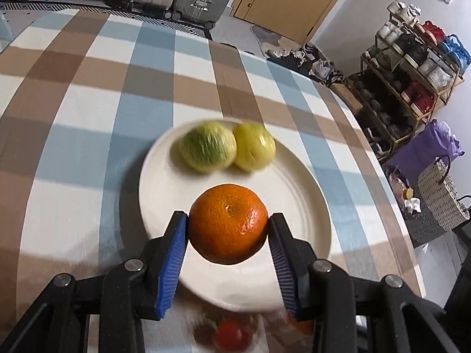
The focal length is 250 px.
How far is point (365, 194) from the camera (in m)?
0.398
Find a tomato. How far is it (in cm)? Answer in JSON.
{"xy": [233, 336], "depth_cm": 15.1}
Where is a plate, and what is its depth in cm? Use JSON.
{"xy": [246, 285], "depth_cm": 20.8}
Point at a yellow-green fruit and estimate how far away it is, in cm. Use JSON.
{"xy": [255, 143], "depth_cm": 26.5}
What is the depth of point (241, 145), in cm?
26.7
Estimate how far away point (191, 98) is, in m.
0.344
